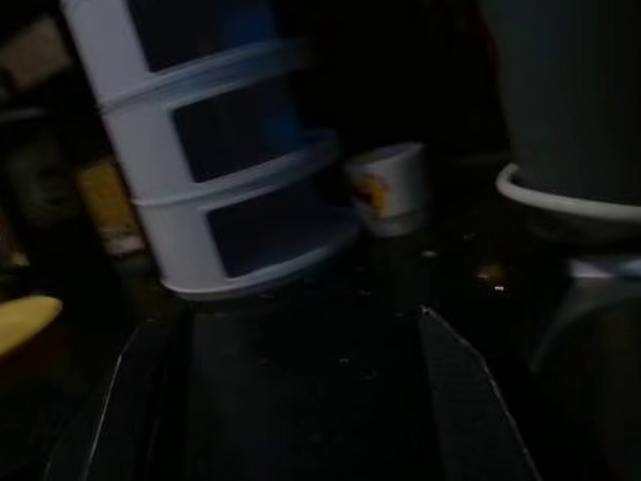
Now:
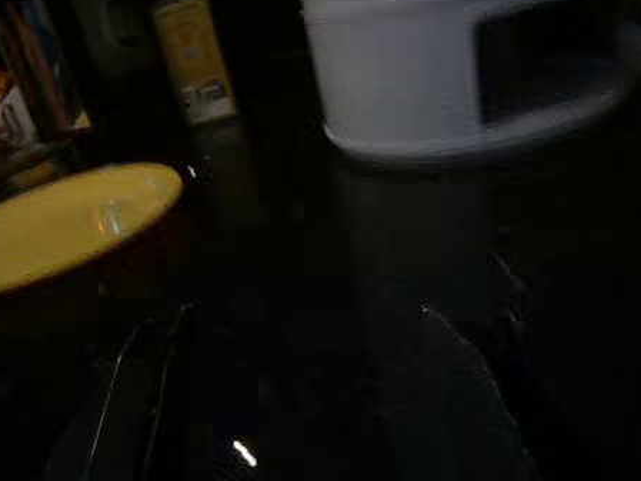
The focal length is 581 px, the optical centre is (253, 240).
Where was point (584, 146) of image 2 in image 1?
[293, 290]
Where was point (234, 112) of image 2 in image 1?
[142, 246]
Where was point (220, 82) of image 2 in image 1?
[129, 225]
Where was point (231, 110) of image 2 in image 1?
[140, 245]
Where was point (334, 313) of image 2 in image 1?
[70, 412]
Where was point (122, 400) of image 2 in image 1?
on the gripper
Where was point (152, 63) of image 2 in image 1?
[76, 213]
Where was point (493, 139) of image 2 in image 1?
[235, 286]
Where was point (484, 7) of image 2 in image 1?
[210, 206]
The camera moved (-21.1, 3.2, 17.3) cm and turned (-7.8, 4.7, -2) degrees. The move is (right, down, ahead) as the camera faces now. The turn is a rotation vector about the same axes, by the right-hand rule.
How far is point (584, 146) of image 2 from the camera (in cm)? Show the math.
Same point in image 1: (293, 290)
Lens distortion: small
Without the rotation = (293, 290) rotated by (7.8, -4.7, 2) degrees = (245, 211)
Shift in x = 245 - 584 = -339 px
Pixels from centre = 245 - 253 = -8 px
Depth = (focal length * move right - pixels from centre * move ahead) / shift = (581 * (-21.1) - (-8) * 17.3) / (-339) = (-12259.1 - (-138.4)) / (-339) = -12120.7 / (-339) = 35.8 cm
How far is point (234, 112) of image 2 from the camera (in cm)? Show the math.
Same point in image 1: (142, 246)
Lens distortion: small
Without the rotation = (142, 246) rotated by (7.8, -4.7, 2) degrees = (92, 161)
Shift in x = 92 - 234 = -142 px
Pixels from centre = 92 - 253 = -161 px
Depth = (focal length * move right - pixels from centre * move ahead) / shift = (581 * (-21.1) - (-161) * 17.3) / (-142) = (-12259.1 - (-2785.3)) / (-142) = -9473.8 / (-142) = 66.7 cm
